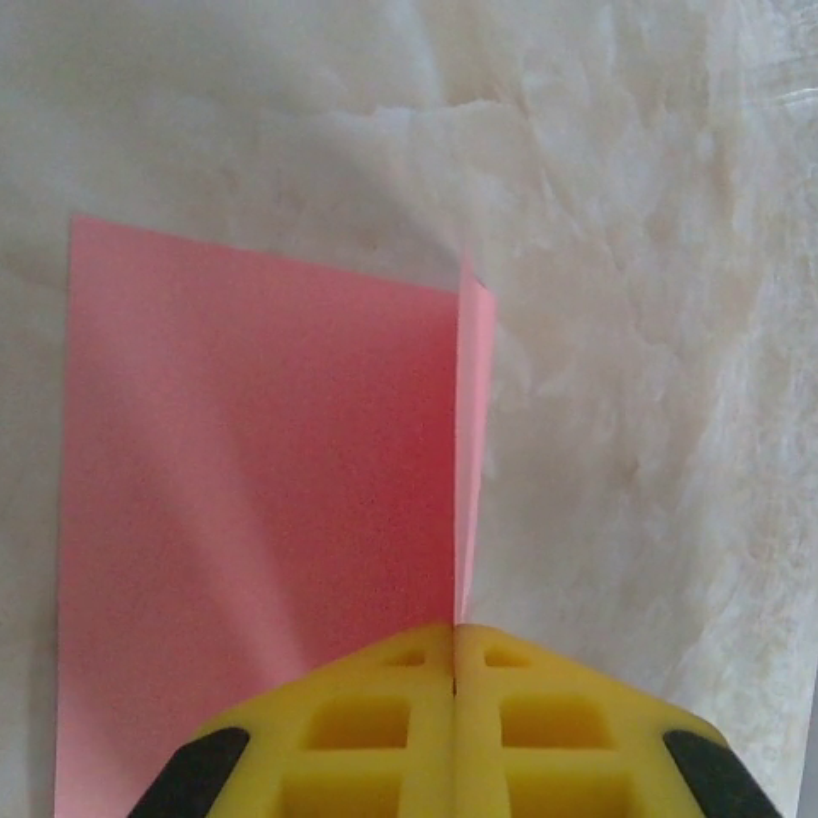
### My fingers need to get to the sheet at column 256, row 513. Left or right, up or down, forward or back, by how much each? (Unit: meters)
Measured from the fingertips in the gripper frame, the sheet at column 256, row 513 lies 0.036 m left, 0.002 m up and 0.032 m forward.

